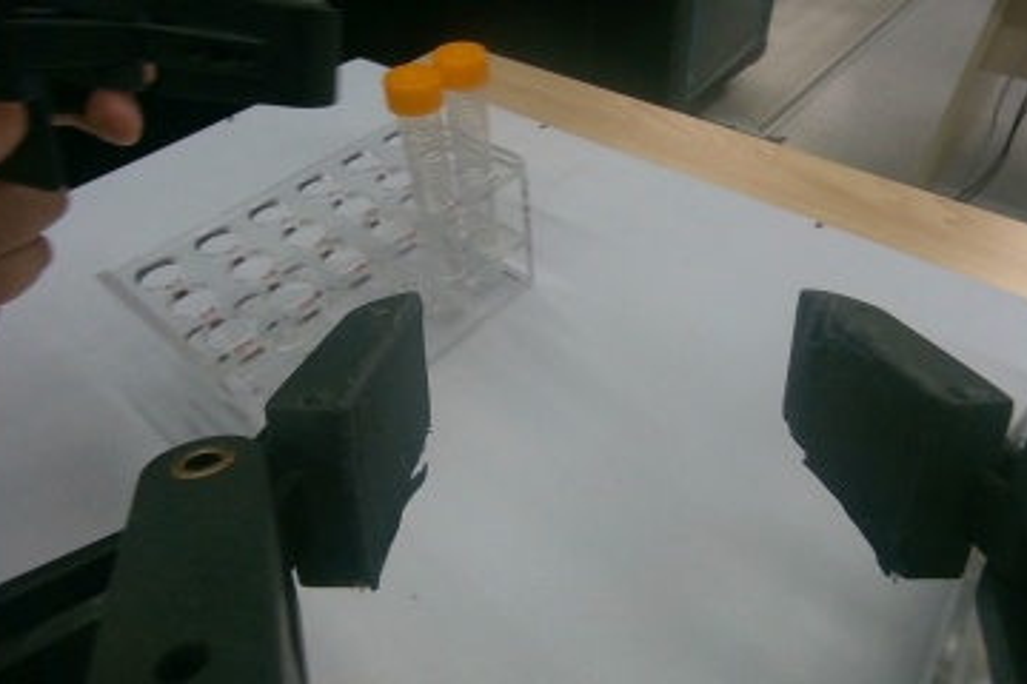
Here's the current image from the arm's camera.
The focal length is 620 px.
Along the camera's viewing axis, the orange cap located at (412, 78) is 22 cm out.
The width of the orange cap located at (412, 78) is 2 cm.
